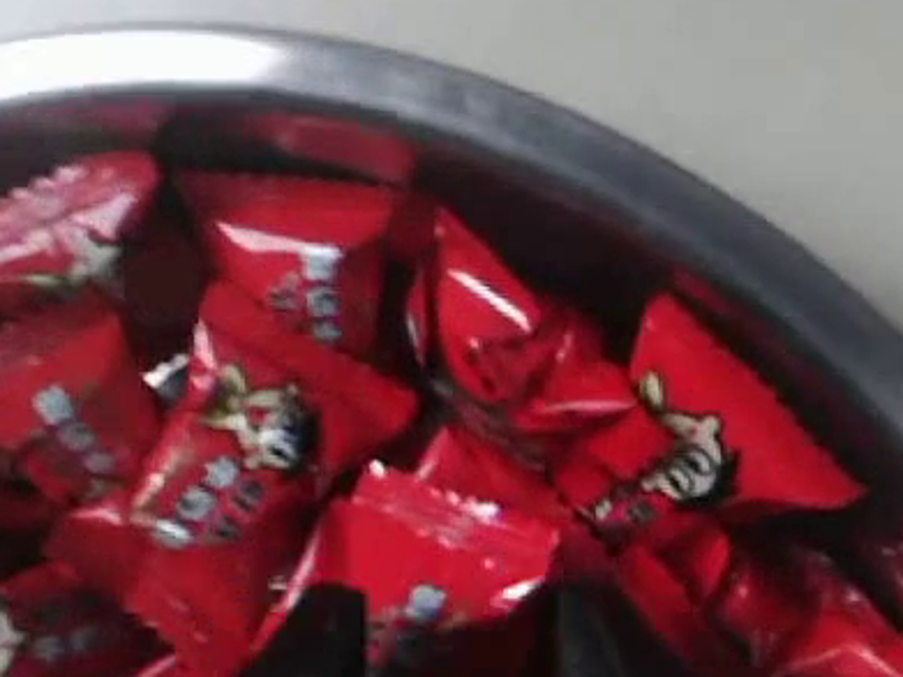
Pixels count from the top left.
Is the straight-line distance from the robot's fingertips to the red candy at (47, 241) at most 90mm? Yes
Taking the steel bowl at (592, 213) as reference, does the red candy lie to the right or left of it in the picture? left
